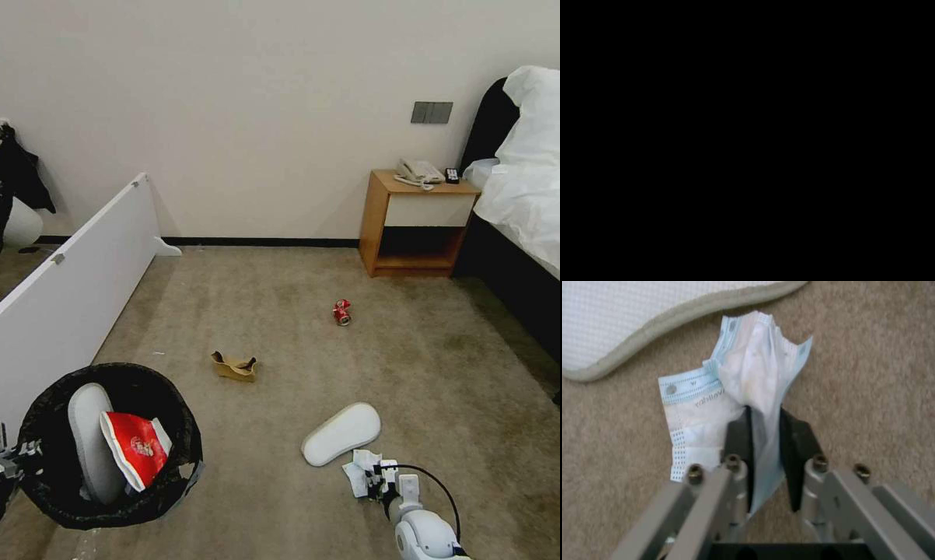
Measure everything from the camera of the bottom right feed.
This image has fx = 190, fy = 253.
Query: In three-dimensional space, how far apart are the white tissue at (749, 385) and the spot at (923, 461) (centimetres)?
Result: roughly 12.6 centimetres
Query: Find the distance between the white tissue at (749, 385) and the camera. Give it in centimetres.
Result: roughly 12.1 centimetres
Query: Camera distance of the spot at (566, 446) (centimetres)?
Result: roughly 13.6 centimetres
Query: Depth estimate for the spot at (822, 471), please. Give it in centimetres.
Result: roughly 8.3 centimetres
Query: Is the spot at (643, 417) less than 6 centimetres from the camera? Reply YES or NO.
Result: NO
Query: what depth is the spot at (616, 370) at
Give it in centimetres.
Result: roughly 15.2 centimetres
